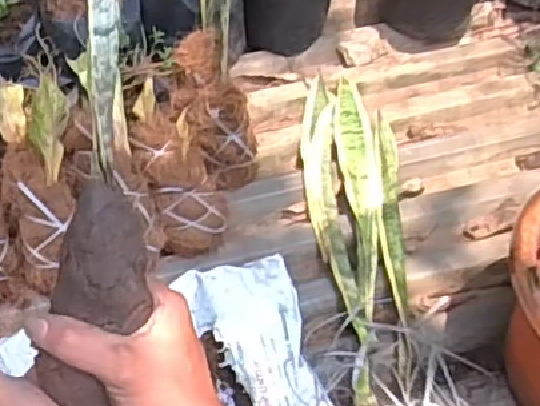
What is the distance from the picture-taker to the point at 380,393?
808 millimetres

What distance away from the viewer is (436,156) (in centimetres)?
105.5

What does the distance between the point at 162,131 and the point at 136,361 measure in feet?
1.756

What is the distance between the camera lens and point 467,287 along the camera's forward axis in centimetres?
94.0

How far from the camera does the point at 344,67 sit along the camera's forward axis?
45.79 inches

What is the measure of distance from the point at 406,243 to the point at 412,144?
0.548 ft

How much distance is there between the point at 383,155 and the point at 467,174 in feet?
0.419

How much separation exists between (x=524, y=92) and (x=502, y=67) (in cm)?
5.6

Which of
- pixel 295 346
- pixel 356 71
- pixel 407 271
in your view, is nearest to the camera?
pixel 295 346

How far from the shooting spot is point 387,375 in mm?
824

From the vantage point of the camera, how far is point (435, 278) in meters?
0.951

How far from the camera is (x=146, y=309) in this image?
0.437 metres

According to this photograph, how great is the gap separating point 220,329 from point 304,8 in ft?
1.775

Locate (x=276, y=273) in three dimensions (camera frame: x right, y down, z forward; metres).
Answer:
(0.003, 0.078, 0.869)

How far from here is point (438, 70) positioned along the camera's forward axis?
3.888 feet

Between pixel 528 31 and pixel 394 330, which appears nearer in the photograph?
pixel 394 330

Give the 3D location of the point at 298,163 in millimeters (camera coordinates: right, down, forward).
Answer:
(31, -51, 1044)

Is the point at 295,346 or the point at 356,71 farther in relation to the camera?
the point at 356,71

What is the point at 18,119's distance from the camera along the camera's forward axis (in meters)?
0.847

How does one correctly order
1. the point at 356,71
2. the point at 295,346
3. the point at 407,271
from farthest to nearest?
the point at 356,71 → the point at 407,271 → the point at 295,346

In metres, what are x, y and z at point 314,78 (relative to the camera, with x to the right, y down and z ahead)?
(0.055, -0.176, 1.132)

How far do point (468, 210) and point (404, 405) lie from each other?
30.5 cm
